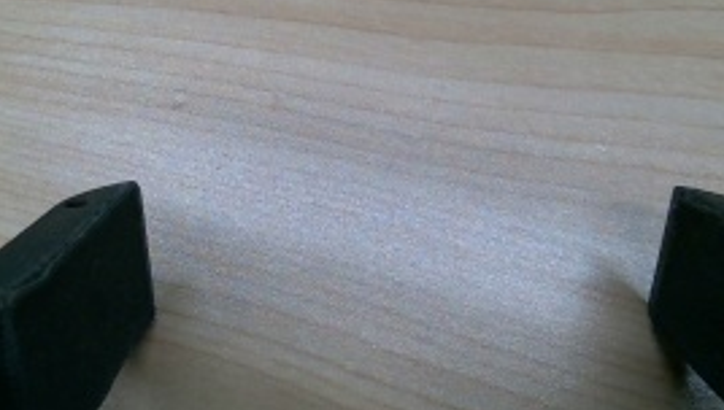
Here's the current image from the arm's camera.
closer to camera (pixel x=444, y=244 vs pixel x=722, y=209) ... pixel x=722, y=209
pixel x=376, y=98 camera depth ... 0.118m
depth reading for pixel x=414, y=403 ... 0.094m
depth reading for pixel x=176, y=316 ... 0.098m
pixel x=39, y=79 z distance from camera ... 0.118m
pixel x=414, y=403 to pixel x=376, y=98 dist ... 0.059m
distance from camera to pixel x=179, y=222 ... 0.106m
